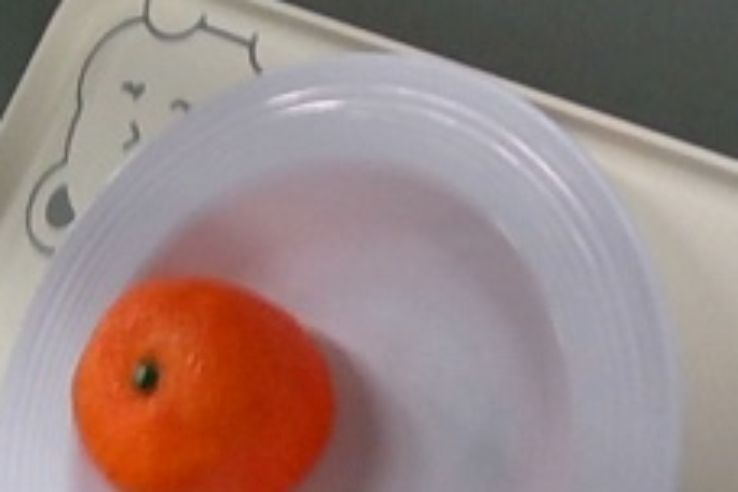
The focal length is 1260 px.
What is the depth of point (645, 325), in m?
0.328
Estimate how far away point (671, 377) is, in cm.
31.6
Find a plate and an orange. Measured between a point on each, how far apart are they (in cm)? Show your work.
Plate: pixel (555, 490), depth ≈ 33.7 cm
Orange: pixel (202, 402), depth ≈ 33.2 cm
Offset in the image plane ≈ 9.7 cm
Depth offset = 33.7 - 33.2 = 0.5 cm
Straight-line distance = √(offset in the image plane² + depth offset²) = √(9.7² + 0.5²) = 9.7 cm
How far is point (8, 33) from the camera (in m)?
0.493
